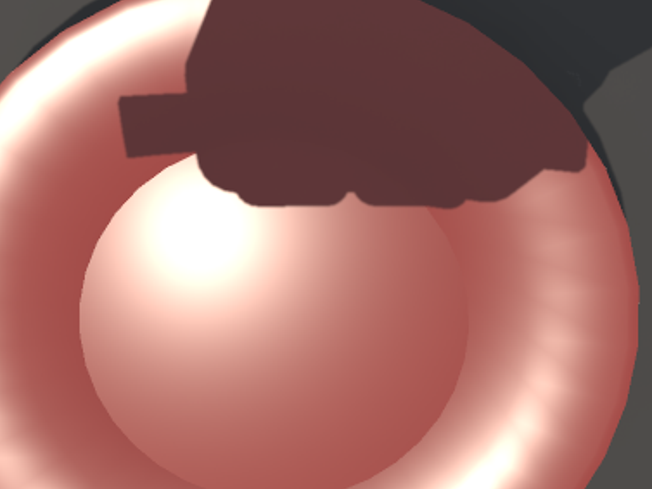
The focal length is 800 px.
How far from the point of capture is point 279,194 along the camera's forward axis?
21.4 centimetres

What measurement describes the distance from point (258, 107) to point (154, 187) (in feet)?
0.117

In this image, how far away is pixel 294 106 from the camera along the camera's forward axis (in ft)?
0.668

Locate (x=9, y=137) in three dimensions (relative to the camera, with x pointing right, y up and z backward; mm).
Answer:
(-79, 27, -195)

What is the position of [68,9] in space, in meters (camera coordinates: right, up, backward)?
(-0.066, 0.061, -0.202)

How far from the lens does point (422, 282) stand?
22.3 cm

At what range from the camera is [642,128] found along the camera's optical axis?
0.712ft

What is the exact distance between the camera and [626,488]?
24.8cm

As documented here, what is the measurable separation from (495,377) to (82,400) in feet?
0.387

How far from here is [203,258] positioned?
218 mm

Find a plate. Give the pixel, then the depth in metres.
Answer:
(275, 277), 0.221 metres

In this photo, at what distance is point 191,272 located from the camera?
8.63 inches

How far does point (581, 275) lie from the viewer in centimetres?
21.3
